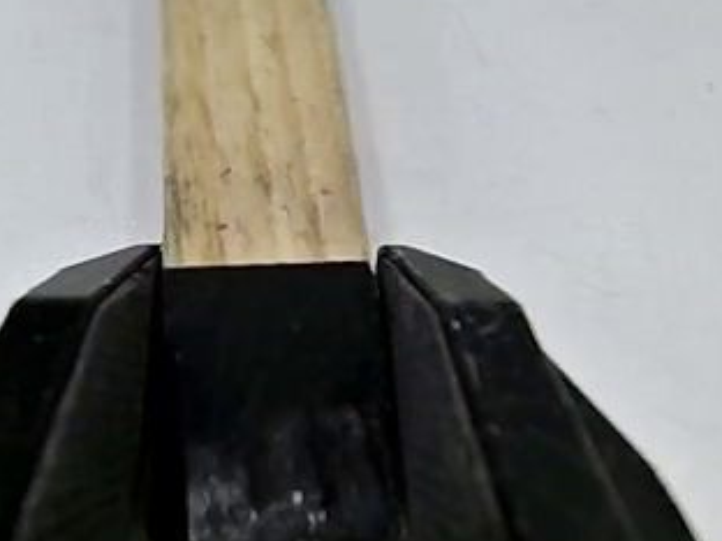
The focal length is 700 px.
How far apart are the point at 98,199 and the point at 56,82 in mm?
27

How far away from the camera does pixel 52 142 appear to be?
0.12 m

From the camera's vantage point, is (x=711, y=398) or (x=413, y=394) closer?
(x=413, y=394)

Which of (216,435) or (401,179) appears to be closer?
(216,435)

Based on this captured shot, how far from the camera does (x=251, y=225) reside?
100 millimetres

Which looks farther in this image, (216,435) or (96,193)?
(96,193)

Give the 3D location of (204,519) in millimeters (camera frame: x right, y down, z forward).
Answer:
(-19, 30, 84)

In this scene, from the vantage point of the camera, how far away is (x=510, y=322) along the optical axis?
0.239 feet

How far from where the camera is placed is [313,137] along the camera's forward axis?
106 millimetres

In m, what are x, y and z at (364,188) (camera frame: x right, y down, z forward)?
(0.000, -0.015, 0.124)

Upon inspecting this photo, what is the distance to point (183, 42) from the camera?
0.368 feet

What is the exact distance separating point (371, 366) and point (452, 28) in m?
0.08

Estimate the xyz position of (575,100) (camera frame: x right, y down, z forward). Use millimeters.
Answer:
(39, -32, 133)

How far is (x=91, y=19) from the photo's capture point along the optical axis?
0.432 feet

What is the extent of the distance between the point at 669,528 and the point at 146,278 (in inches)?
2.43

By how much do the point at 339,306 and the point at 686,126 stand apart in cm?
7.9

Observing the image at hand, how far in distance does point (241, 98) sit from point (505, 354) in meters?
0.06

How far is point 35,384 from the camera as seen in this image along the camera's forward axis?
6.3cm

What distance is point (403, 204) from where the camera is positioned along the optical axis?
12.3 centimetres

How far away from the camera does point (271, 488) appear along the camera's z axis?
0.09 m

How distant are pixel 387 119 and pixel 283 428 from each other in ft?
0.21
